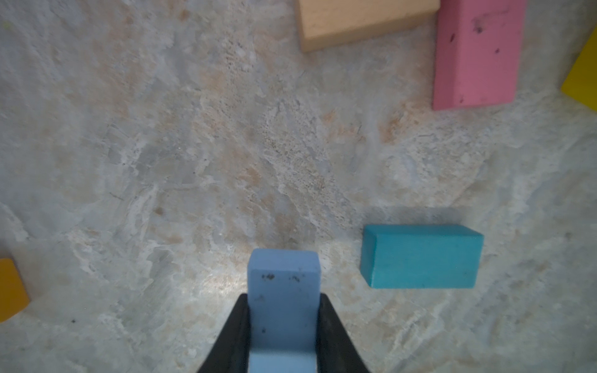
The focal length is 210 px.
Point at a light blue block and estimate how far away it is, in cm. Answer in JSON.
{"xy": [284, 280], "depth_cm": 7.9}
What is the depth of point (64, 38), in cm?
10.0
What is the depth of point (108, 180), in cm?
11.3
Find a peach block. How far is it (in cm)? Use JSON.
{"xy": [361, 22], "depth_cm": 9.2}
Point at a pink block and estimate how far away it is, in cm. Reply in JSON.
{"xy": [478, 54], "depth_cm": 9.6}
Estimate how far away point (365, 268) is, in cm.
12.1
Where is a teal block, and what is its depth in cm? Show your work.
Pixel: (420, 256)
Edges: (361, 256), (480, 256)
Apparent size = 480 - 361 = 119 px
Physical size ≈ 6.3 cm
Depth = focal length × physical size / apparent size = 210 × 6.3 / 119 = 11.1 cm
